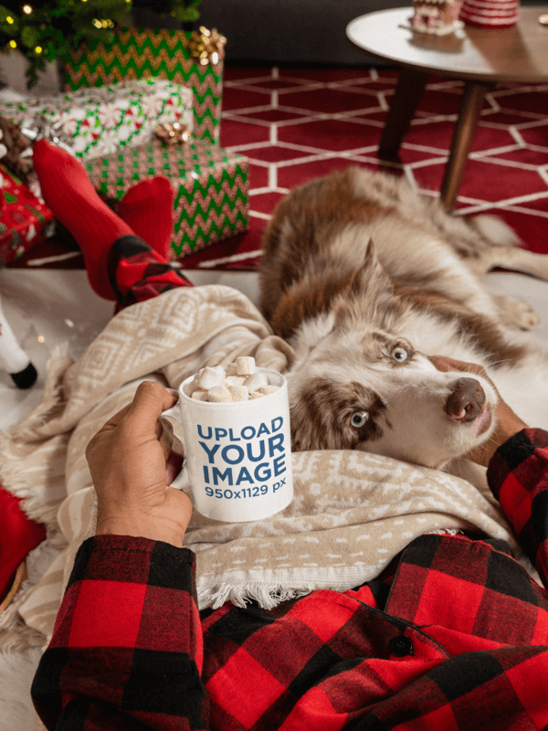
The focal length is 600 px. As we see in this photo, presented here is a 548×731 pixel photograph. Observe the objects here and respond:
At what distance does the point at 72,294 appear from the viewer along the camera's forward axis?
209cm

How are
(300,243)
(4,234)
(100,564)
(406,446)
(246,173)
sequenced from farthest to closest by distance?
(246,173) → (4,234) → (300,243) → (406,446) → (100,564)

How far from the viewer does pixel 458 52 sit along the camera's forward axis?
2.31 metres

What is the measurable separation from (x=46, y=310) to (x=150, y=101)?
98cm

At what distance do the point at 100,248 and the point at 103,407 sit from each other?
58 centimetres

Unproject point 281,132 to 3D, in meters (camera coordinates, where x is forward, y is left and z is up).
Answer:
(3.54, -0.05, 1.38)

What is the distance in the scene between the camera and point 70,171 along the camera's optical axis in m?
1.80

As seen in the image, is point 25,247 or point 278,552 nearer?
point 278,552

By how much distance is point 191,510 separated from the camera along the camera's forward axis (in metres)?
0.73

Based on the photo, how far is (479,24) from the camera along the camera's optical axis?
2623 mm

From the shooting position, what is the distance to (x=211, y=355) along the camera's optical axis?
1.24 metres

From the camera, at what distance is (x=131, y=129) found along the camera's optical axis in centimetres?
238

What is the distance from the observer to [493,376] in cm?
130

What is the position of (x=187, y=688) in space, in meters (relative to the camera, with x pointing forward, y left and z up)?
(0.59, 0.09, -0.32)

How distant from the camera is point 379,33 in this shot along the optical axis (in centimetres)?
252

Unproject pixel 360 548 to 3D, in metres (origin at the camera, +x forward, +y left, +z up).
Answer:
(0.80, -0.12, -0.24)

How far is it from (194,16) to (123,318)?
1653mm

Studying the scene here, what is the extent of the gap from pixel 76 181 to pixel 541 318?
151 centimetres

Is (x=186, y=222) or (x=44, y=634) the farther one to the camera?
(x=186, y=222)

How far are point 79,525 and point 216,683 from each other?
0.38 metres

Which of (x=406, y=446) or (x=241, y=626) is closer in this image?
(x=241, y=626)

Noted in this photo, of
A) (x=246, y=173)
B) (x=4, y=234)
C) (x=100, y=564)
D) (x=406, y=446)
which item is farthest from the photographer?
(x=246, y=173)

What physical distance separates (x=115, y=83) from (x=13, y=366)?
1.61m
